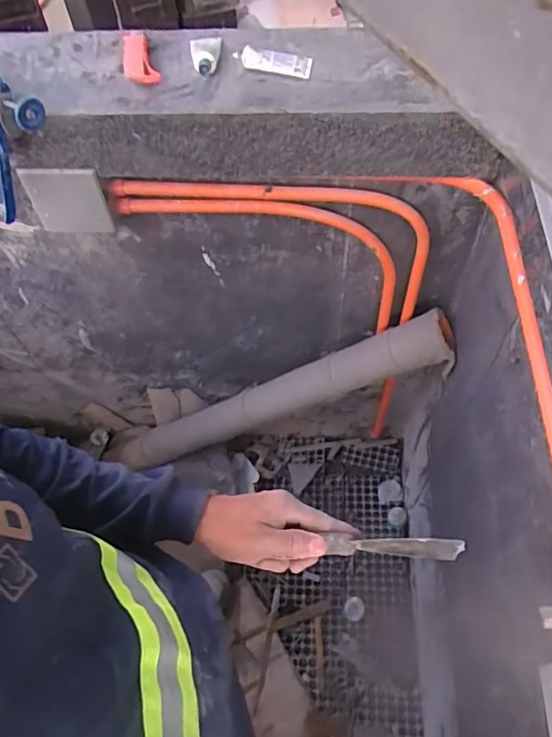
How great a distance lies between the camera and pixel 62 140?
730 millimetres

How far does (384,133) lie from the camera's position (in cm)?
74.7

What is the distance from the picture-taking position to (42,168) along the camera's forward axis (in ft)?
2.555

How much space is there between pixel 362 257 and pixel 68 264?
56.4cm

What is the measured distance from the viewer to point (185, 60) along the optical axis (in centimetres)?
77.0

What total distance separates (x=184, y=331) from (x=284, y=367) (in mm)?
264

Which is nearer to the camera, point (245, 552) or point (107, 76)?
point (245, 552)

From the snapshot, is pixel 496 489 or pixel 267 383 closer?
pixel 496 489

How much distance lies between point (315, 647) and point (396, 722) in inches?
9.61

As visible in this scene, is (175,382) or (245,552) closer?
(245,552)

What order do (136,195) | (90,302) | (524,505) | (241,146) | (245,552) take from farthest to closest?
(90,302) → (136,195) → (241,146) → (524,505) → (245,552)

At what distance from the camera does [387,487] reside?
64.52 inches

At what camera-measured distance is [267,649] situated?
1374 mm

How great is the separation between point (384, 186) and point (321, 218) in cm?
11.3

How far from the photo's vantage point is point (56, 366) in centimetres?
139.8

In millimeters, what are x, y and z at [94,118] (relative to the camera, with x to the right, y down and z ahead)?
(-233, -320, 695)

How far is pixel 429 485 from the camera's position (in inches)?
52.03

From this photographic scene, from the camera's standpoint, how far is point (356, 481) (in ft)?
5.468

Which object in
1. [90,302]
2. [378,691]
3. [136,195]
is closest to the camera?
[136,195]

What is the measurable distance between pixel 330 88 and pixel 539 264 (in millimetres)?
384

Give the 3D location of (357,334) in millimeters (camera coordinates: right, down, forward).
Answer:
(182, -76, 1222)

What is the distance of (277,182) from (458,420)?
59.1 centimetres

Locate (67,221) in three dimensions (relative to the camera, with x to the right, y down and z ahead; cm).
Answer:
(-33.5, -23.6, 87.3)
